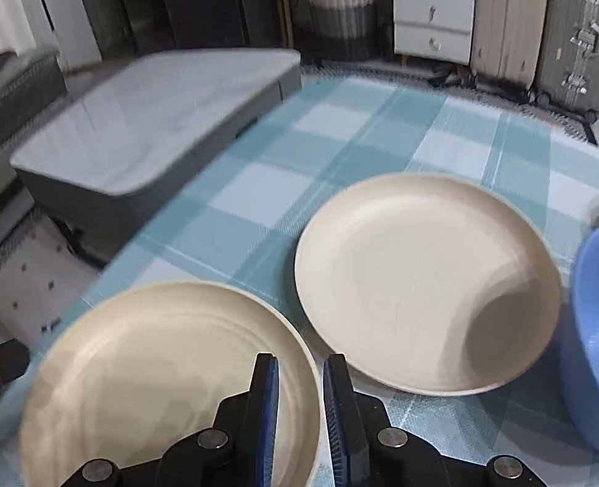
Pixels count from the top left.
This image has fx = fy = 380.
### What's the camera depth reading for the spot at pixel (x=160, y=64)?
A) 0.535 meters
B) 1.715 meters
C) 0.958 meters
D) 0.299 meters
C

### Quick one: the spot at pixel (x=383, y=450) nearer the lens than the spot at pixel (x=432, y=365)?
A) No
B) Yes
B

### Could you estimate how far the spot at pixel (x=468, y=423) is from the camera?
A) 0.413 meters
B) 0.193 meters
B

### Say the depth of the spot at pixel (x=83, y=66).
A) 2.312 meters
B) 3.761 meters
A

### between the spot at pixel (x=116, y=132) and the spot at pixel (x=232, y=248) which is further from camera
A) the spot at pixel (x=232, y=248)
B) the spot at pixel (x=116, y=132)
B

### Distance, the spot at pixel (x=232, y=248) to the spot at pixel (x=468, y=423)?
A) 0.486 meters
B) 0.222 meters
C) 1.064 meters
B

